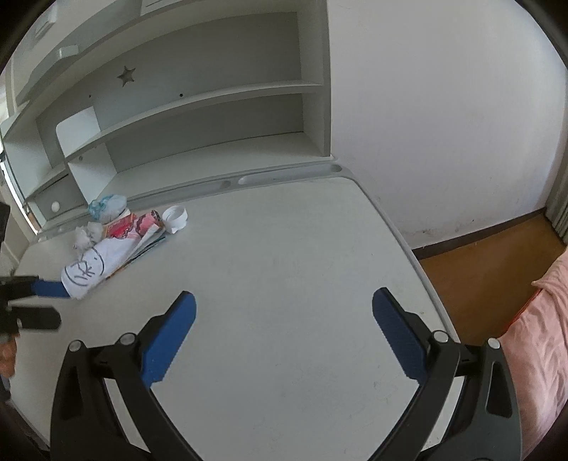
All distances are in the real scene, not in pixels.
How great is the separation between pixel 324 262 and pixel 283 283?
0.043 m

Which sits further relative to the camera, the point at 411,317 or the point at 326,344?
the point at 326,344

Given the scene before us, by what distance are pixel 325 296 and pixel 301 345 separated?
4.6cm

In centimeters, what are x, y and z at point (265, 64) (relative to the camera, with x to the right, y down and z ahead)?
(-3.5, -33.9, 33.6)

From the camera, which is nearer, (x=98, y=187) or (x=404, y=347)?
(x=404, y=347)

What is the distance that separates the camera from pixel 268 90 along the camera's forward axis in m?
0.265

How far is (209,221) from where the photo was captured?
25.2 centimetres

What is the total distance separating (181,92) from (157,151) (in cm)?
15.1

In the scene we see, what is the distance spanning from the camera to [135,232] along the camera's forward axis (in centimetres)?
22.4

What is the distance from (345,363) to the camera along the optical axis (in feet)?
0.438

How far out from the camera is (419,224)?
0.809 meters

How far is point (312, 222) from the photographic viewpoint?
236 mm

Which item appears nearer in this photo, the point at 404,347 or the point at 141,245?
the point at 404,347

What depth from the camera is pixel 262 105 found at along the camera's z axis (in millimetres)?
401

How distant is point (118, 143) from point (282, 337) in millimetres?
546

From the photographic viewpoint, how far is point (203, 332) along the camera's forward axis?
6.19 inches

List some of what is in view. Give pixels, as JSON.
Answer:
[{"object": "wooden floor", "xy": [486, 269]}, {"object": "pink bed", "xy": [536, 340]}, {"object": "roll", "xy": [88, 269]}]

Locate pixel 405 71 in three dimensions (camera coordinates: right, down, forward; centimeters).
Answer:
(32.2, -43.2, 38.5)
